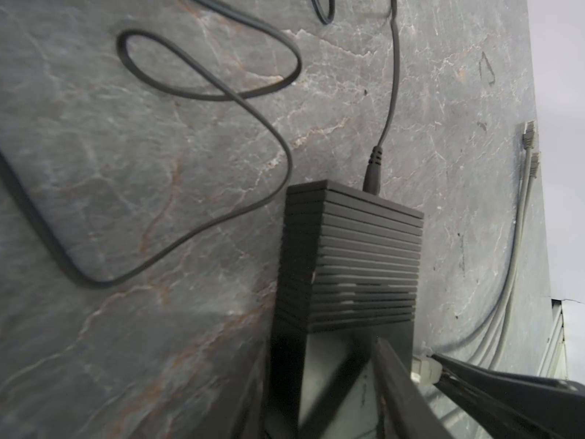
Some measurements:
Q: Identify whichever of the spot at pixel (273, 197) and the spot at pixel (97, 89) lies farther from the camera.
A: the spot at pixel (273, 197)
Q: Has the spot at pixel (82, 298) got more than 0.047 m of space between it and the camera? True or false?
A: true
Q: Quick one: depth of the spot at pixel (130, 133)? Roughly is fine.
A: 0.08 m
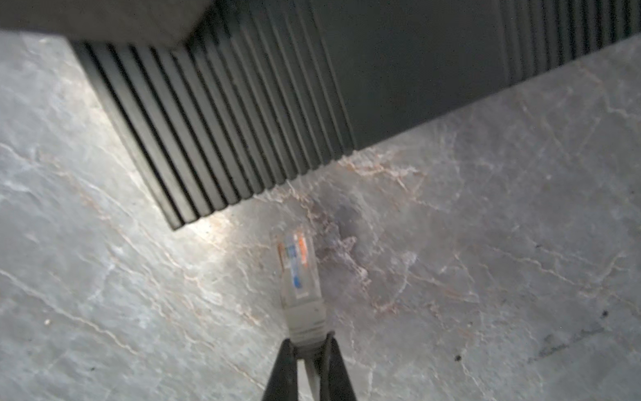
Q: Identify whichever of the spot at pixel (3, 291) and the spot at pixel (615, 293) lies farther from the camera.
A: the spot at pixel (615, 293)
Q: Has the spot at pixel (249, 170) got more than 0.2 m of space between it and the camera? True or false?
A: false
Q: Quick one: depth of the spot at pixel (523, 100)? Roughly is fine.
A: 0.10 m
